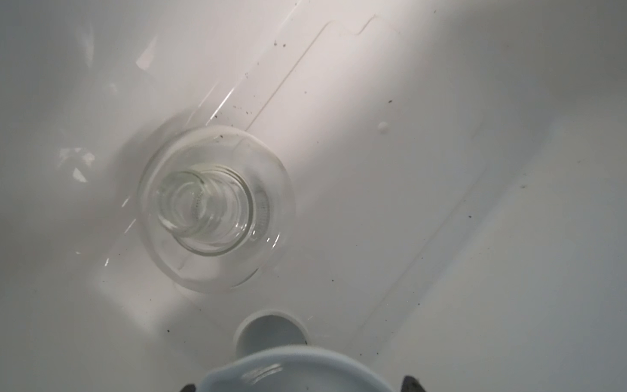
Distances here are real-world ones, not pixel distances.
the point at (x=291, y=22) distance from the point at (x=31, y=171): 19.1 cm
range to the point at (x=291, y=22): 19.1 cm
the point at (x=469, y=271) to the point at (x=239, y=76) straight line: 19.5 cm
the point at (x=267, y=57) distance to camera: 19.0 cm
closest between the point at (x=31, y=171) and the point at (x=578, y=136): the point at (x=31, y=171)
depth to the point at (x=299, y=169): 19.1 cm
